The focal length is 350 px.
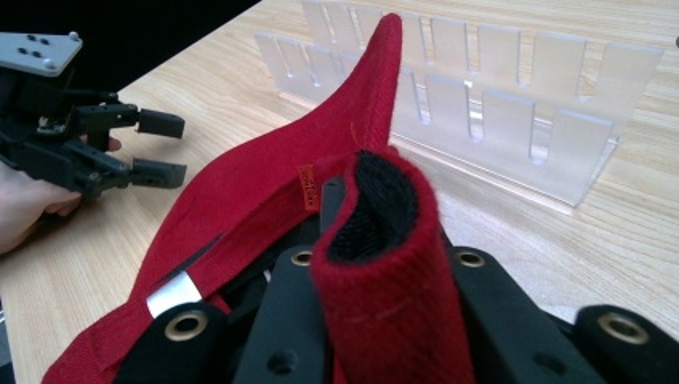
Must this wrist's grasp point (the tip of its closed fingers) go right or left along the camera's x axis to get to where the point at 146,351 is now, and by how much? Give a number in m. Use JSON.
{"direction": "left", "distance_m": 0.040}

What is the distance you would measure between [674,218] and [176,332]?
25.1 centimetres

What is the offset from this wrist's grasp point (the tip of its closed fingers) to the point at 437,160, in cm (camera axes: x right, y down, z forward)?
(6.5, -2.9, 14.6)

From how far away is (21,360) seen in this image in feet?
0.792

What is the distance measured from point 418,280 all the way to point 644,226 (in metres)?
0.211

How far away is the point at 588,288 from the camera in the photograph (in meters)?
0.180

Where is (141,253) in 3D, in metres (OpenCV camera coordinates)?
(-0.157, 0.049, 0.276)

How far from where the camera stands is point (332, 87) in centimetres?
30.2

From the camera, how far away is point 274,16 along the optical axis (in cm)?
50.2

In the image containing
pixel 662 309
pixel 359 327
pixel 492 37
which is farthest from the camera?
pixel 492 37

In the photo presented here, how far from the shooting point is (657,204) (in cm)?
19.8

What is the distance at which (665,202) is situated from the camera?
0.198 m

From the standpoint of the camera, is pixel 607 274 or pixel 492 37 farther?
pixel 492 37

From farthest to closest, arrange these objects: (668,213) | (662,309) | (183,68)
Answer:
(183,68), (668,213), (662,309)

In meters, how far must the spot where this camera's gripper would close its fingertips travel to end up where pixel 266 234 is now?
0.052

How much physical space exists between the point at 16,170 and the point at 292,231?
9.77 inches

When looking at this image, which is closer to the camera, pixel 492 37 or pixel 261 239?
pixel 261 239

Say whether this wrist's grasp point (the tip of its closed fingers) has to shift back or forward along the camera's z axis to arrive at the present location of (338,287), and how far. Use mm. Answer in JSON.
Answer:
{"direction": "back", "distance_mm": 58}

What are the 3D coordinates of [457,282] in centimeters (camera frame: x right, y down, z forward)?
(2.5, 1.9, 7.4)

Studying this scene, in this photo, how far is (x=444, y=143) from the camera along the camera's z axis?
25.2 centimetres

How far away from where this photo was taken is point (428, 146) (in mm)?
267

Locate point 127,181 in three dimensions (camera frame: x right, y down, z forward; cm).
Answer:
(-16.2, -0.8, 26.4)

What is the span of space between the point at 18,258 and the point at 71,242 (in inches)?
2.05

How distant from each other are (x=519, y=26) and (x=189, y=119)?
1.175 feet

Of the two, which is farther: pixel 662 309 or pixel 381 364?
pixel 662 309

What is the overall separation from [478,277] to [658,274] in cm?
16.8

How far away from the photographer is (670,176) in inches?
8.16
